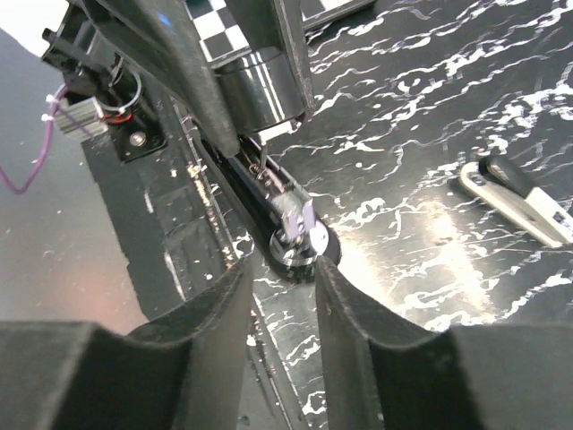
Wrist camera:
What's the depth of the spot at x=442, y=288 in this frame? 441 mm
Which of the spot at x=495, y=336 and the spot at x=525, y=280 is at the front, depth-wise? the spot at x=495, y=336
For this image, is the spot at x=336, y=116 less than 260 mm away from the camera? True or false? false
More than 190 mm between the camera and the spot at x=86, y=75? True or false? true
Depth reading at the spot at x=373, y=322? 81 mm
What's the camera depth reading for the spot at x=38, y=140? 490 mm
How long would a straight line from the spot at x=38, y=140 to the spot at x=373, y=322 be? 568 mm
